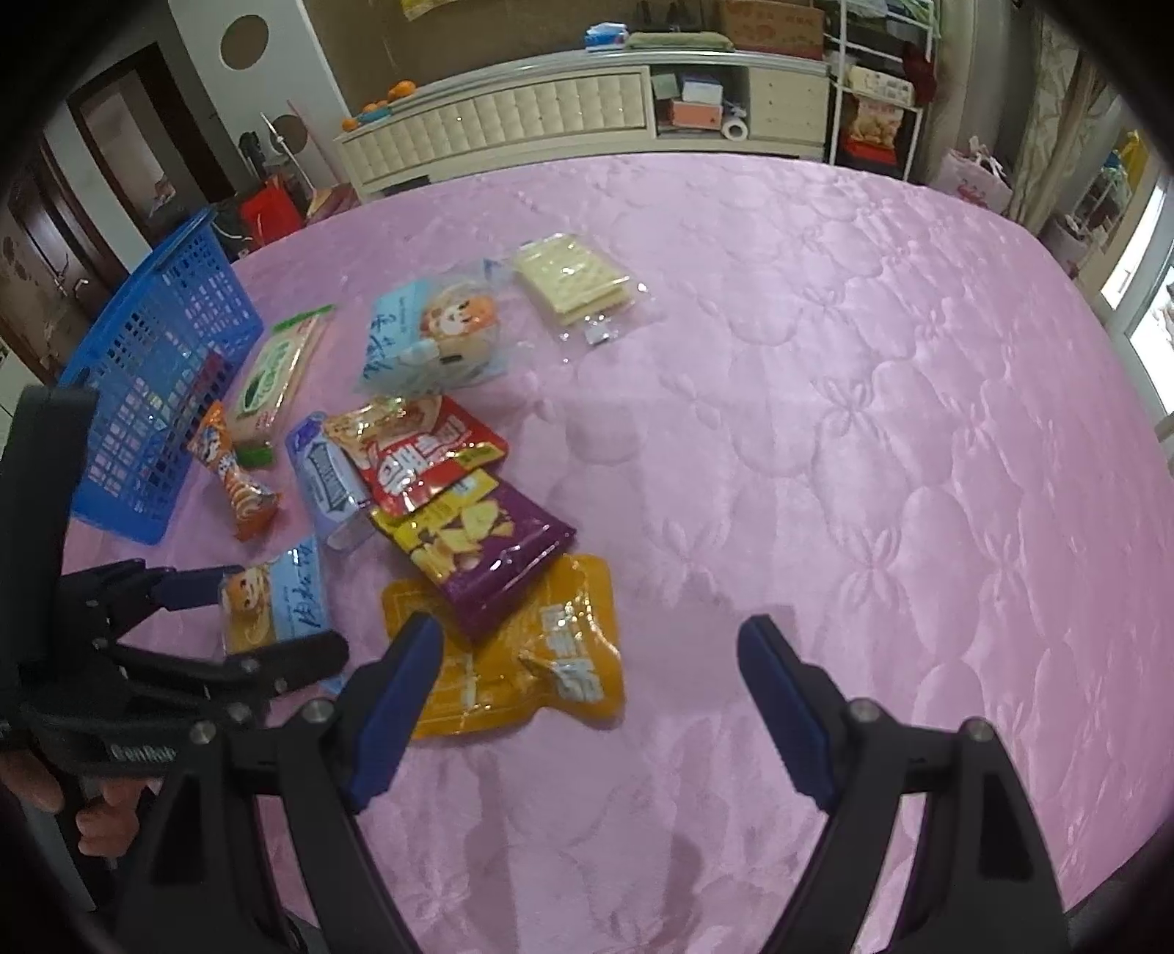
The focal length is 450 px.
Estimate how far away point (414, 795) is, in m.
0.126
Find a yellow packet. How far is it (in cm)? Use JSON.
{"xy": [556, 654], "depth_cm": 13.5}
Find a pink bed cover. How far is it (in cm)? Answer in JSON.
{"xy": [866, 422], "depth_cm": 16.7}
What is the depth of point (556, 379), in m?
0.200
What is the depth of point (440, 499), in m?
0.154
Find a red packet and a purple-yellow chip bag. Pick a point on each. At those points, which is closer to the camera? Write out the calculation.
Red packet: at (409, 448), depth ≈ 16.7 cm
Purple-yellow chip bag: at (483, 541), depth ≈ 14.5 cm
Comparison: 14.5 < 16.7
Answer: purple-yellow chip bag
